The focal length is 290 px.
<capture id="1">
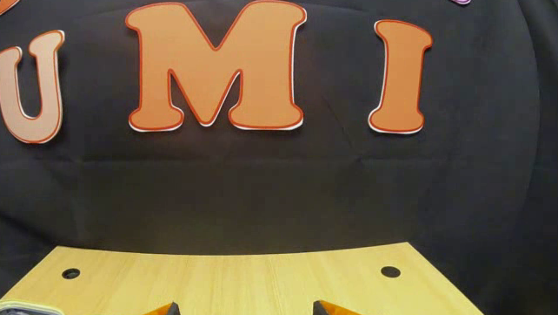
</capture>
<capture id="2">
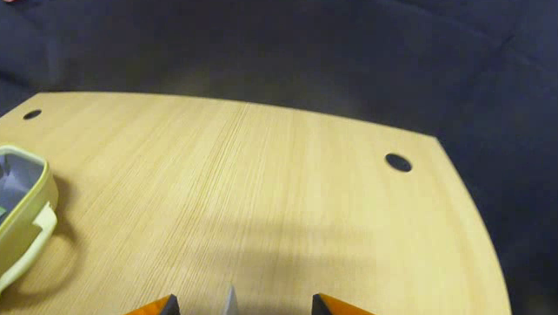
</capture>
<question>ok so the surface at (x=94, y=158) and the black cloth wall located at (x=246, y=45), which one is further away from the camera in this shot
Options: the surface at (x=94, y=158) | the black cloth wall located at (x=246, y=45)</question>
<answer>the black cloth wall located at (x=246, y=45)</answer>
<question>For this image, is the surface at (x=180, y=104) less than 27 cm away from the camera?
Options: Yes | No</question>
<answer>No</answer>
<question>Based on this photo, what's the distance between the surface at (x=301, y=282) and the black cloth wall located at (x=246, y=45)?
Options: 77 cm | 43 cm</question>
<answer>43 cm</answer>
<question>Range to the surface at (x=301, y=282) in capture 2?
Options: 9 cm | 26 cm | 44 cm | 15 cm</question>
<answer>26 cm</answer>
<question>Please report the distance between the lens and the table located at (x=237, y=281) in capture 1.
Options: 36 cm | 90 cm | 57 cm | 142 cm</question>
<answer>57 cm</answer>
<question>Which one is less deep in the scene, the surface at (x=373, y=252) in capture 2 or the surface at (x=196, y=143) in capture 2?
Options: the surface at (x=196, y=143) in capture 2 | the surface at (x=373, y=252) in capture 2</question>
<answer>the surface at (x=373, y=252) in capture 2</answer>
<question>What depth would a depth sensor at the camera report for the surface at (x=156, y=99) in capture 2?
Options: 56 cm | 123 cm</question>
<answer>56 cm</answer>
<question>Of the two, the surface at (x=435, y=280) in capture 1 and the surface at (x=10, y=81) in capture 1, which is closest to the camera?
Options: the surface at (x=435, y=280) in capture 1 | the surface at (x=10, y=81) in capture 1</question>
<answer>the surface at (x=10, y=81) in capture 1</answer>
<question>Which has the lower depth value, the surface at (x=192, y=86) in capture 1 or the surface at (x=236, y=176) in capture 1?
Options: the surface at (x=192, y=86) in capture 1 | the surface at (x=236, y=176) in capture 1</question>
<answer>the surface at (x=192, y=86) in capture 1</answer>
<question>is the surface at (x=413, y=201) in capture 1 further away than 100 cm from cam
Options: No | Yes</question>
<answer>No</answer>
